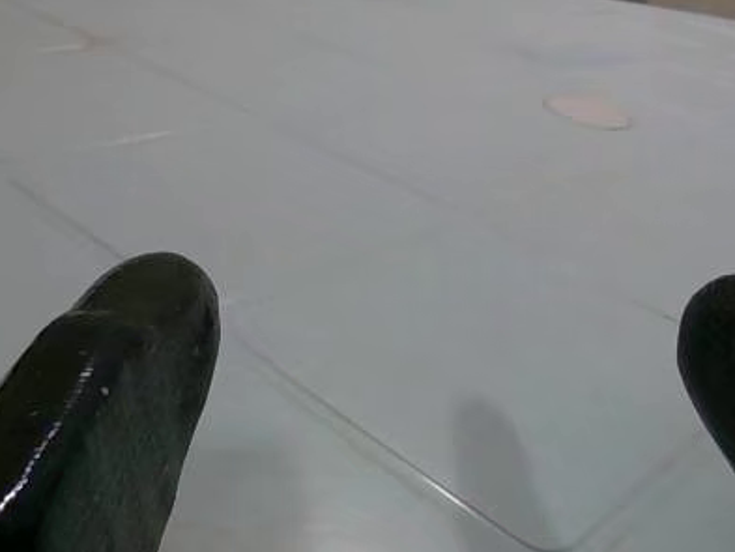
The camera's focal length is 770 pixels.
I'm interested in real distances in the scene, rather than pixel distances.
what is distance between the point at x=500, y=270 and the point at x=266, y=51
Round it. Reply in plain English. Taking depth into account, the point at x=500, y=270 and the point at x=266, y=51 are 9 in apart.
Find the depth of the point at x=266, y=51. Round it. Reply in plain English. Looking through the camera, the point at x=266, y=51 is about 16 in away.
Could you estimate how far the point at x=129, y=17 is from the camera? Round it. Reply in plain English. The point at x=129, y=17 appears at a camera distance of 17 in.
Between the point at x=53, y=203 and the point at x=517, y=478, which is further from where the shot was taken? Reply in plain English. Of the point at x=517, y=478 and the point at x=53, y=203, the one farther from the camera is the point at x=53, y=203.
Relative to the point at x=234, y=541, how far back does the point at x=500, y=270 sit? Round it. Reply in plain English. The depth gap between the point at x=234, y=541 and the farther point at x=500, y=270 is 4 in.
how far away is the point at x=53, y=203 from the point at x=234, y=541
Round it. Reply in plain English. Straight-line distance, the point at x=234, y=541 to the point at x=53, y=203: 5 in.
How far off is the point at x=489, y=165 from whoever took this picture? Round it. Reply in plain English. The depth of the point at x=489, y=165 is 13 in.
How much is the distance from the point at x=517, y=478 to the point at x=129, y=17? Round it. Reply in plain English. The estimated distance from the point at x=129, y=17 to the point at x=517, y=478 is 14 in.
